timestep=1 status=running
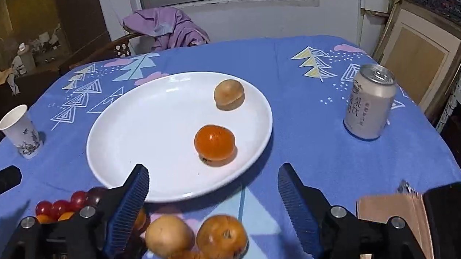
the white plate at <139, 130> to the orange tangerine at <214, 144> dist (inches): 5.9
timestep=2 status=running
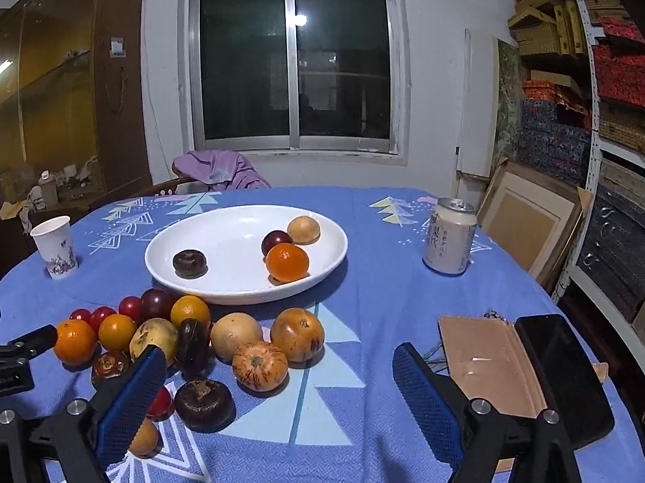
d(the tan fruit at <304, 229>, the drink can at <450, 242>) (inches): 7.7
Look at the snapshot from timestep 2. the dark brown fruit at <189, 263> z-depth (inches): 12.7
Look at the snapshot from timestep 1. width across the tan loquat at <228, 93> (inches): 1.8
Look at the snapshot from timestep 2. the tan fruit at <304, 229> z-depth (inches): 15.4
